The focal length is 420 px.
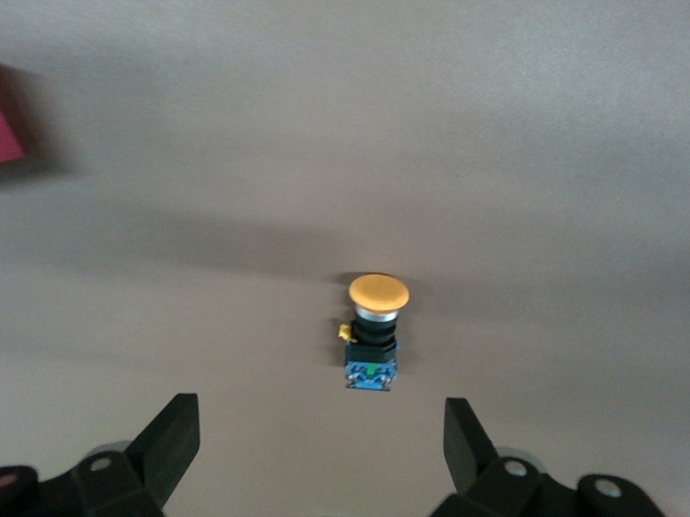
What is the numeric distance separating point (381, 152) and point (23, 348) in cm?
31.2

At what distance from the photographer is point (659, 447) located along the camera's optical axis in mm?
350

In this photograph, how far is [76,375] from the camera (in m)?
0.333

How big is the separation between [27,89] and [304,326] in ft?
0.745

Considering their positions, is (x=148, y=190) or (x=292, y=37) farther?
(x=148, y=190)

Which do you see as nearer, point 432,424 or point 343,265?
point 343,265

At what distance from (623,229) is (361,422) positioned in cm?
24.2

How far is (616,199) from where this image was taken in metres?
0.266

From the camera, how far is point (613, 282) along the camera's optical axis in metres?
0.289

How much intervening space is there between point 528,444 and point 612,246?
7.19 inches

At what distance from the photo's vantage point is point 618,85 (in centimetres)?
23.9

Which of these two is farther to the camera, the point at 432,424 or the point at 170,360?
the point at 432,424

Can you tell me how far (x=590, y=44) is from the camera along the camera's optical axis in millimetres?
230

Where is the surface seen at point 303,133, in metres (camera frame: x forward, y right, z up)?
(0.253, -0.027, 0.079)

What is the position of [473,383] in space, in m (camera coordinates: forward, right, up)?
(0.328, 0.099, -0.095)

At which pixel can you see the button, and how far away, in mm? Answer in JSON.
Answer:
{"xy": [369, 334], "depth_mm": 278}

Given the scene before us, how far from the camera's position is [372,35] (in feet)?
0.757

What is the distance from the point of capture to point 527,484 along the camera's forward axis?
9.8 centimetres
